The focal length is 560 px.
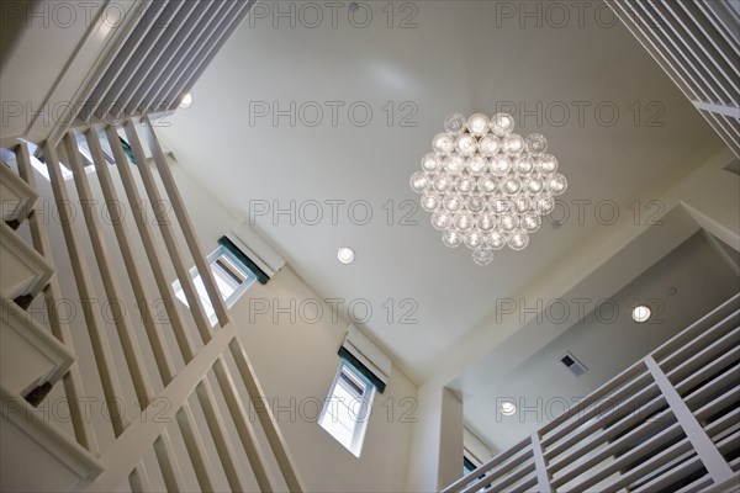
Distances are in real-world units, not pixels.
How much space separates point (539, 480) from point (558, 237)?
2607mm

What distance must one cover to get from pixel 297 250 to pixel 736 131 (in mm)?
3961

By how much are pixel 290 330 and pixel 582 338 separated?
2904 millimetres

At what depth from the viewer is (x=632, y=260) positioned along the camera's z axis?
4.99m

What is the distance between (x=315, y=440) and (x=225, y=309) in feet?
7.59

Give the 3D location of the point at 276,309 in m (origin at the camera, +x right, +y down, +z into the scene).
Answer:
(-0.88, 0.60, 5.27)

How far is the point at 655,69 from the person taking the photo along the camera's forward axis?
176 inches

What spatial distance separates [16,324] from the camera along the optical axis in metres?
1.47

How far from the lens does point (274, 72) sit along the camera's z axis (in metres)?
4.80

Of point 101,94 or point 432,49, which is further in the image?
point 432,49

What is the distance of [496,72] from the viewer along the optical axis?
4613 millimetres

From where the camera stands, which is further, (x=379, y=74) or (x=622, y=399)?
(x=379, y=74)

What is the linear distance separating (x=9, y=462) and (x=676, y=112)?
5015mm

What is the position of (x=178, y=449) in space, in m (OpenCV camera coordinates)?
(-1.20, 1.26, 3.46)

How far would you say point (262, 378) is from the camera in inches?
180

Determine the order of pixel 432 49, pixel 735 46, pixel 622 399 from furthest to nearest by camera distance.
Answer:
pixel 432 49
pixel 622 399
pixel 735 46

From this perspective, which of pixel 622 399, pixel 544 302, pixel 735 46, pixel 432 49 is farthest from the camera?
pixel 544 302

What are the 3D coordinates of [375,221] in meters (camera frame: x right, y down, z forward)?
(0.06, -0.25, 5.56)

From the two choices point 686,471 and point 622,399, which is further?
point 622,399

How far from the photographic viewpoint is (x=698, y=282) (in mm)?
5125

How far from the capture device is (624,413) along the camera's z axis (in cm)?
344

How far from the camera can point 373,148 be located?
517cm

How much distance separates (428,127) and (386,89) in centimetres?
52
